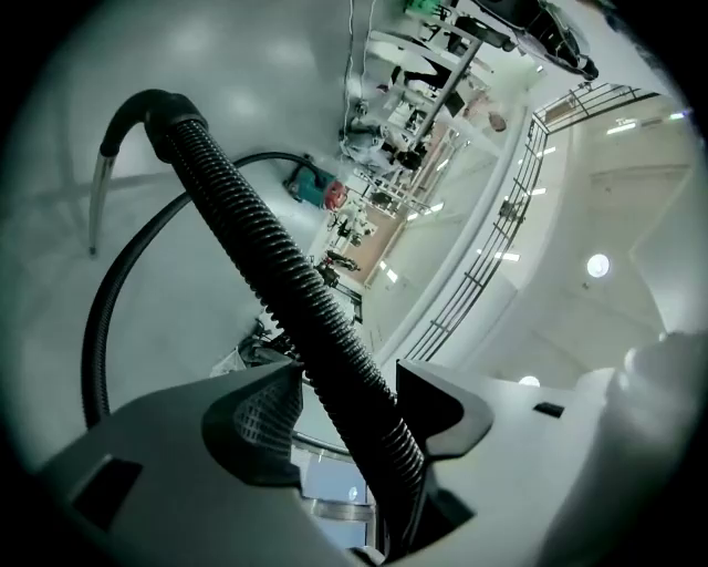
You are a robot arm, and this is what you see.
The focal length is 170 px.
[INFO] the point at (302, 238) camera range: 253.4 centimeters
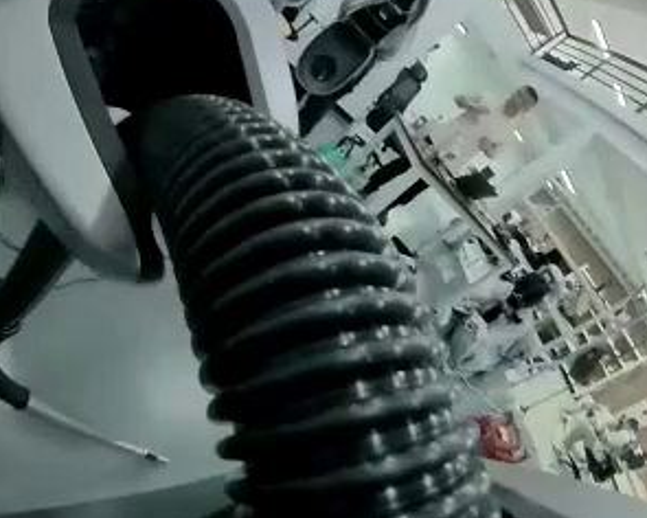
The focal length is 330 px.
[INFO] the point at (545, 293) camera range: 159.7 centimeters
